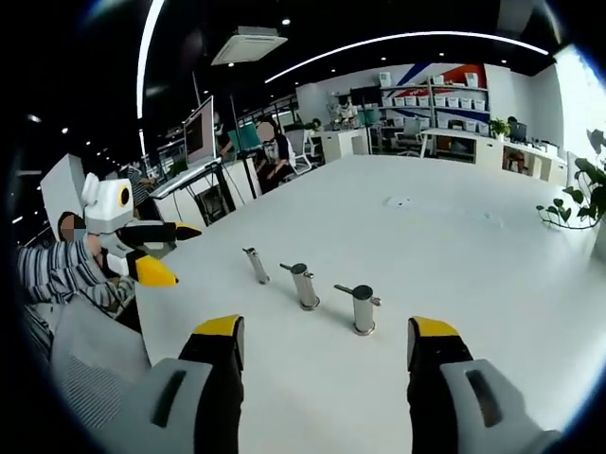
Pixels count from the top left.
Prompt: At what distance from the camera does the surface at 363,300 appear? Answer in a sentence.
Response: The distance from the camera to the surface at 363,300 is 17.0 cm.

Prompt: closest to cam between the surface at 318,338 and the surface at 276,194? Answer in a sentence.
Response: Depth-wise, of the surface at 318,338 and the surface at 276,194, the nearer is the surface at 318,338.

Prompt: What's the front-to-back distance from the surface at 299,302 to the surface at 257,287, relative to the camera? Answer in a sentence.
Response: The depth offset of the surface at 257,287 relative to the surface at 299,302 is 4.0 cm.

Prompt: How far away from the viewer does the surface at 356,86 sit? Answer in a sentence.
Response: By my estimate, the surface at 356,86 is 446.9 cm from the camera.

Prompt: camera to the surface at 318,85 distance pls
Answer in a sentence.
Response: Relative to the camera, the surface at 318,85 sits at a depth of 500.7 cm.

Prompt: Could you work out the distance between the surface at 257,287 and the surface at 299,302? Answer in a sentence.
Response: The real-world distance between the surface at 257,287 and the surface at 299,302 is approximately 8.2 cm.

